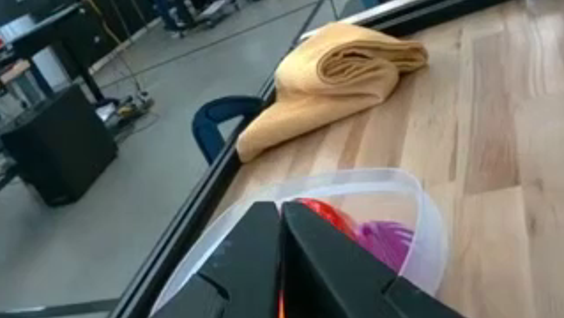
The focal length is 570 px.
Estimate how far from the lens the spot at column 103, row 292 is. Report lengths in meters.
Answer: 2.4 m from the camera.
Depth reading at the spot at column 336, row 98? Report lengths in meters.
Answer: 0.6 m, roughly.
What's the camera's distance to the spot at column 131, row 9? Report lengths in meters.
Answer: The camera is 5.1 m from the spot at column 131, row 9.
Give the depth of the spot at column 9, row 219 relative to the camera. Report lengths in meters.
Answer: It's 3.7 m away.
